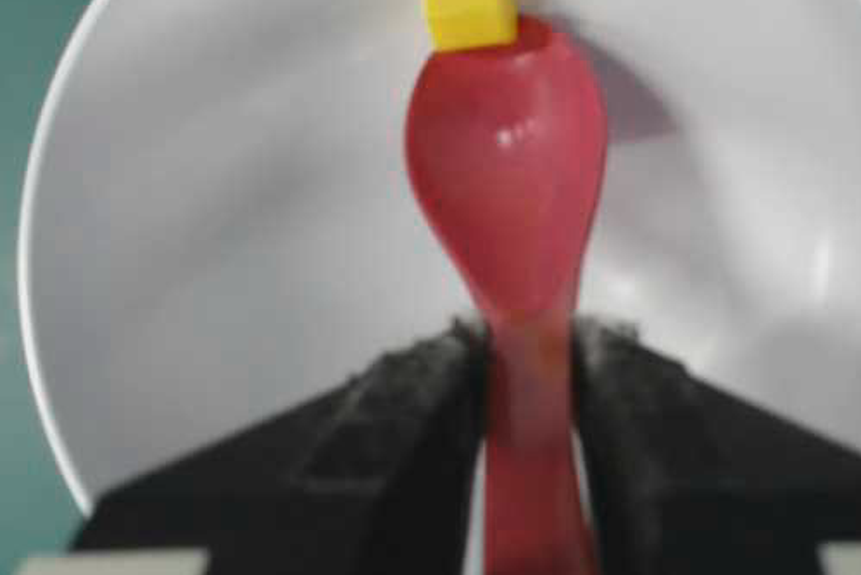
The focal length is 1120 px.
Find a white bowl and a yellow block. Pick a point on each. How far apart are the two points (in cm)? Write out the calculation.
White bowl: at (209, 213), depth ≈ 20.4 cm
Yellow block: at (470, 7), depth ≈ 19.2 cm
Difference in the image plane ≈ 5.9 cm
Depth difference = 20.4 − 19.2 = 1.2 cm
Total distance = √(difference in the image plane² + depth difference²) = √(5.9² + 1.2²) = 6.0 cm
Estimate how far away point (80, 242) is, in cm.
18.6
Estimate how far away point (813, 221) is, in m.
0.183
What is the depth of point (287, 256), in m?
0.214
